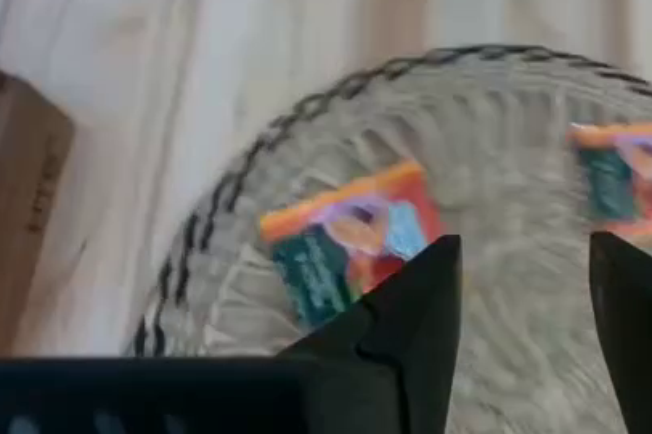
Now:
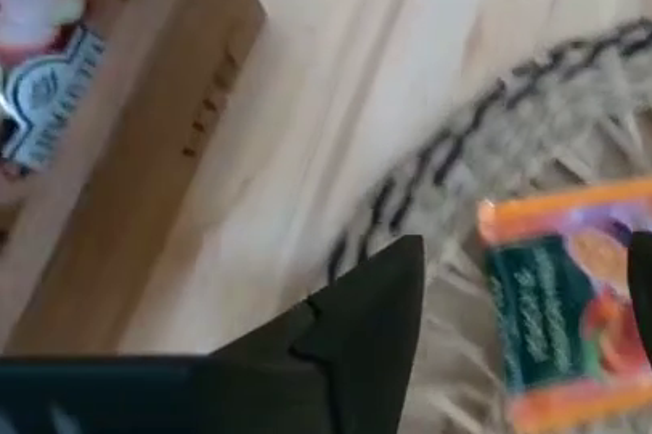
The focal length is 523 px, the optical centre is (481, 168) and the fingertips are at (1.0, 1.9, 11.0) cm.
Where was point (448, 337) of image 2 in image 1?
[254, 308]
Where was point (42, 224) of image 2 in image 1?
out of view
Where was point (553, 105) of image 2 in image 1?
[302, 142]
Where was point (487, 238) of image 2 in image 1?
[270, 238]
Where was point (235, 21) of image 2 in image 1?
[51, 134]
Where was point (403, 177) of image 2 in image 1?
[204, 212]
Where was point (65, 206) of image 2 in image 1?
out of view
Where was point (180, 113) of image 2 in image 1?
[22, 203]
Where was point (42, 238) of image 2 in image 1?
out of view
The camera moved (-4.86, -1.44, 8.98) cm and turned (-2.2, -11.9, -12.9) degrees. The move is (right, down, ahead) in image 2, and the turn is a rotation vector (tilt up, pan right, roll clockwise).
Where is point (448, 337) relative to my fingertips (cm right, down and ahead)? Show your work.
In image 1: (254, 308)
Lens distortion: small
Corrected for the turn = (254, 308) rotated by (2.2, 11.9, 12.9) degrees = (354, 240)
Disparity in y = 240 - 337 = -97 px
Pixels from centre = 240 - 168 = 72 px
Depth = (focal length * move down - pixels from centre * move ahead) / disparity = (523 * (-1.44) - 72 * 8.98) / (-97) = (-753.12 - 646.56) / (-97) = -1399.68 / (-97) = 14.4 cm
Right of the camera = (x - centre x) * depth / focal length = (448 - 481) * 14.4 / 523 = -0.9 cm
Down from the camera = (y - centre y) * depth / focal length = (337 - 168) * 14.4 / 523 = 4.7 cm
Offset = (right, down, depth) - fingertips = (-0.9, 4.7, 14.4) - (1.0, 1.9, 11.0) = (-1.9, 2.8, 3.4) cm
Between the fingers? no
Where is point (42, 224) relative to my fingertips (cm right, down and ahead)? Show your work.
In image 1: out of view, so can't triangulate
Depth: about 10.5 cm
Right of the camera = (x - centre x) * depth / focal length = (42 - 481) * 10.5 / 523 = -8.8 cm
Down from the camera = (y - centre y) * depth / focal length = (224 - 168) * 10.5 / 523 = 1.1 cm
Offset = (right, down, depth) - fingertips = (-8.8, 1.1, 10.5) - (1.0, 1.9, 11.0) = (-9.8, -0.8, -0.5) cm
Between the fingers? no
